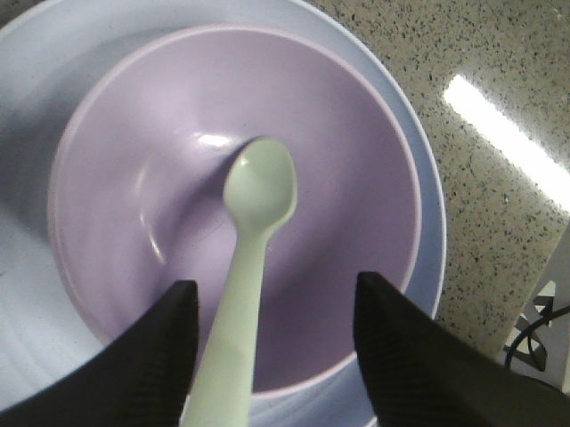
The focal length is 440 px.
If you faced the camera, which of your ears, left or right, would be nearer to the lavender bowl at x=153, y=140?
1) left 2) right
2
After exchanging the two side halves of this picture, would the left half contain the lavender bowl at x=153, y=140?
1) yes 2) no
2
